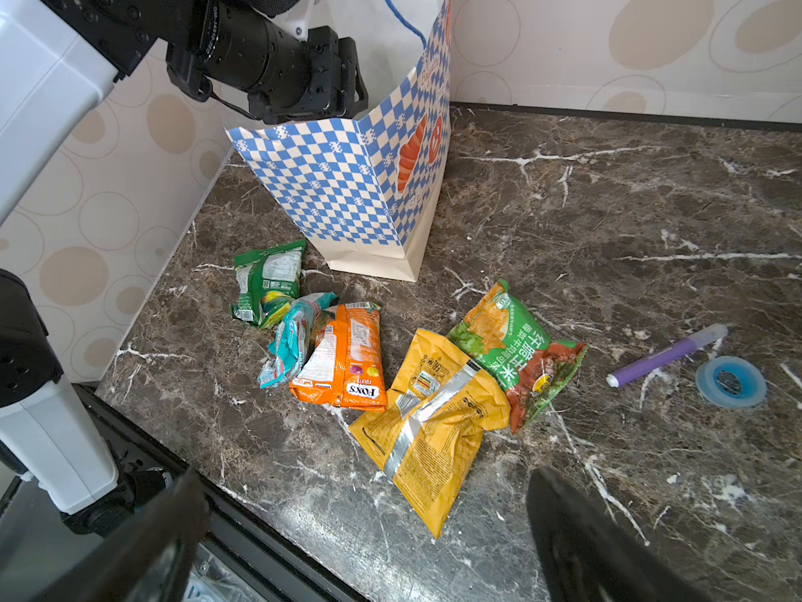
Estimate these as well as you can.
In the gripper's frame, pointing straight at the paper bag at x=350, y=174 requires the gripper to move up.
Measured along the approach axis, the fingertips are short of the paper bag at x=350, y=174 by 30 centimeters.
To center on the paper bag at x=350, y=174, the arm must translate left.
